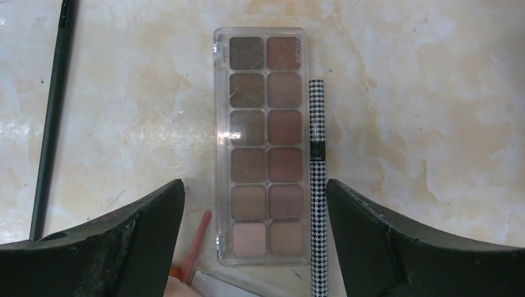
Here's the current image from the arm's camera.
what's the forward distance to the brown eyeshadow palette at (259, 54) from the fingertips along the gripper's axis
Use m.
Approx. 0.061 meters.
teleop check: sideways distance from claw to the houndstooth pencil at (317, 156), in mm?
Right 35 millimeters.
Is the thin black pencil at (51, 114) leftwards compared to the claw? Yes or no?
Yes.
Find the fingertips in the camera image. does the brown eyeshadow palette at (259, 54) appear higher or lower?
Higher.
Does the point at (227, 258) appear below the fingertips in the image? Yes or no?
Yes.
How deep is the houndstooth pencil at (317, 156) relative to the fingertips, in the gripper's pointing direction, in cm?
Approx. 1.5 centimeters.
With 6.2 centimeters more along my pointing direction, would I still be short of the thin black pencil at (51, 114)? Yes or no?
No.
